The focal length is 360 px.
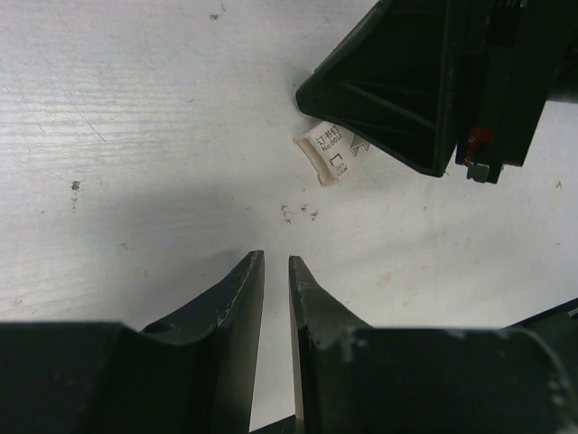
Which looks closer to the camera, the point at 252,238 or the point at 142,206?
the point at 142,206

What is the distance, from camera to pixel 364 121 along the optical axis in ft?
0.521

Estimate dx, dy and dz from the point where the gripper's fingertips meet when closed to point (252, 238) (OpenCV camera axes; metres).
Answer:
(-0.013, -0.008, 0.032)

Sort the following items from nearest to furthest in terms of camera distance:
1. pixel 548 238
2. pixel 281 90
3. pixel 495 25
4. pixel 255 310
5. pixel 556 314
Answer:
pixel 495 25 → pixel 255 310 → pixel 281 90 → pixel 548 238 → pixel 556 314

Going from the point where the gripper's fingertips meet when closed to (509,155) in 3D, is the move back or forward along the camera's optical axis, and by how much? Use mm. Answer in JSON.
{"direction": "back", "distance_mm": 38}

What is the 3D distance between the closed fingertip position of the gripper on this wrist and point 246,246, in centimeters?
3.5

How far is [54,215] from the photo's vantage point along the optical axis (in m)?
0.144

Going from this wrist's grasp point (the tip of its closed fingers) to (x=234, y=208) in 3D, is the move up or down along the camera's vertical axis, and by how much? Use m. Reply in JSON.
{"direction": "up", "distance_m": 0.023}

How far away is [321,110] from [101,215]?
11.0cm

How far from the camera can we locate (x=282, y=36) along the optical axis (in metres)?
0.177

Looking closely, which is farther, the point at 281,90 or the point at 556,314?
the point at 556,314

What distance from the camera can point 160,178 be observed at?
0.160 metres

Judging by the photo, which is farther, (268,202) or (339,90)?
(268,202)

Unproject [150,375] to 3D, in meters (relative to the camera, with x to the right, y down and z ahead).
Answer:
(-0.016, 0.018, 0.042)

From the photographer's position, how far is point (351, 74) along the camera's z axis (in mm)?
143

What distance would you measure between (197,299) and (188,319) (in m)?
0.015

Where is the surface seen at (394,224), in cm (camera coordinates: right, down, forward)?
(6.6, 0.2, 22.0)

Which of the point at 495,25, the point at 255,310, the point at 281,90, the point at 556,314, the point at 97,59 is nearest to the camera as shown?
the point at 495,25

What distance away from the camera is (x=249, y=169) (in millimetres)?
177

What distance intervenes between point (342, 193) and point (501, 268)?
158mm

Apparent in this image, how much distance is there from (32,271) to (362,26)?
0.517ft

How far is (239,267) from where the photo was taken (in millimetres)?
123

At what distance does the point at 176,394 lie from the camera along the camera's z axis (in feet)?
0.169

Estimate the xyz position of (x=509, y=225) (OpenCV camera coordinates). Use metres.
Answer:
(0.169, 0.003, 0.268)

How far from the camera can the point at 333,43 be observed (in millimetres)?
189

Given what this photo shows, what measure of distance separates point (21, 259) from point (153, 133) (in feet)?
0.243
